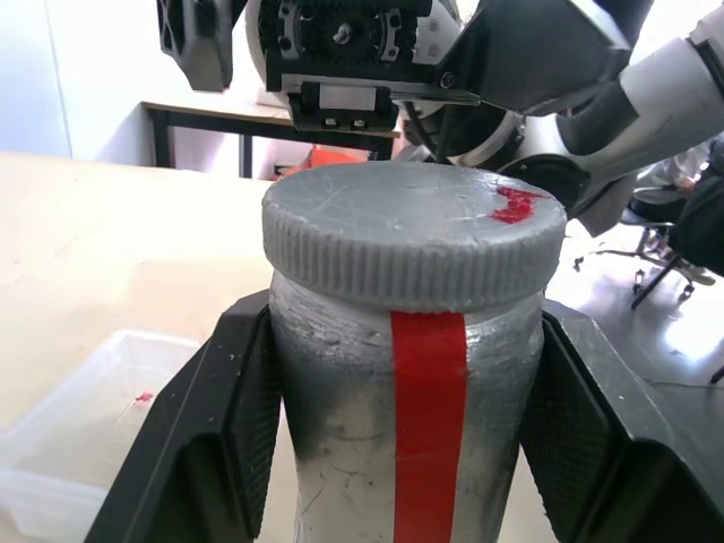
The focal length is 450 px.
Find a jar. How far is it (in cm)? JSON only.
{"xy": [406, 417], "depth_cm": 6.5}
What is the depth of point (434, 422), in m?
0.065
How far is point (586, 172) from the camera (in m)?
0.284
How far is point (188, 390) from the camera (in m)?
0.065
